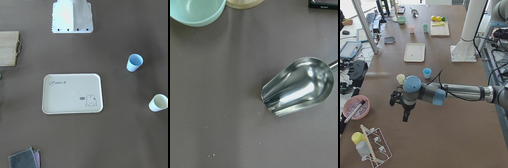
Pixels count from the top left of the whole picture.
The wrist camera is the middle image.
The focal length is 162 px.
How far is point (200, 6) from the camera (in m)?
0.373
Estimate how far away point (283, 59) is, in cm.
36.6
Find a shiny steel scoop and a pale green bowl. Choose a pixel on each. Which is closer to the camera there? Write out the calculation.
Shiny steel scoop: at (299, 85), depth ≈ 33.3 cm
Pale green bowl: at (194, 10), depth ≈ 37.3 cm
Compare the depths: 33.3 < 37.3
Answer: shiny steel scoop
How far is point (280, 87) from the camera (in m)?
0.337
